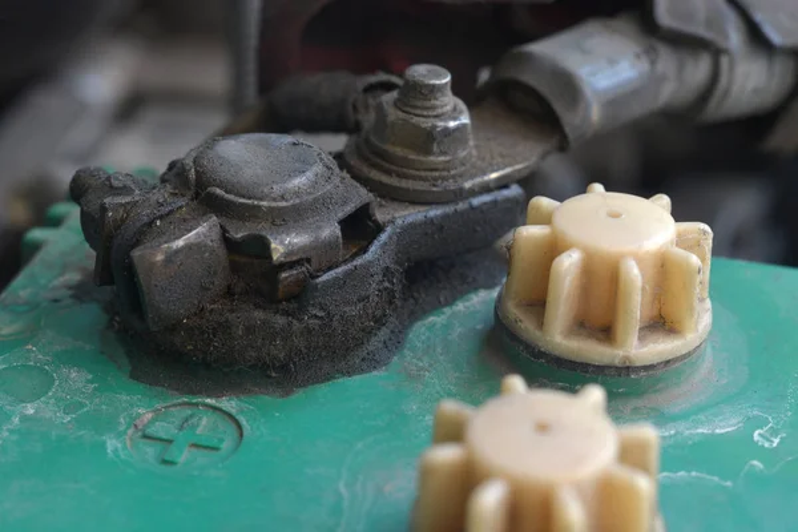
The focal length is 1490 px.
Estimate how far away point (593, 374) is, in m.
0.20
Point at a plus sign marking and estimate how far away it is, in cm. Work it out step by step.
Position in the image: (185, 435)
Opposite edges: (128, 438), (241, 432)
Size in pixels = √((241 − 128)² + (438 − 432)²) = 113 px
Real size ≈ 1.5 cm
Distance from the camera = focal length × real size / size in pixels = 1490 × 1.5 / 113 = 19.8 cm
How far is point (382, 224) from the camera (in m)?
0.20
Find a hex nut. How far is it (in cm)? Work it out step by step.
Position in the image: (419, 136)
Opposite edges: (367, 132), (471, 141)
Size in pixels = √((471 − 367)² + (141 − 132)²) = 104 px
Real size ≈ 1.5 cm
Distance from the camera = focal length × real size / size in pixels = 1490 × 1.5 / 104 = 21.5 cm
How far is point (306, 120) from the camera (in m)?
0.24
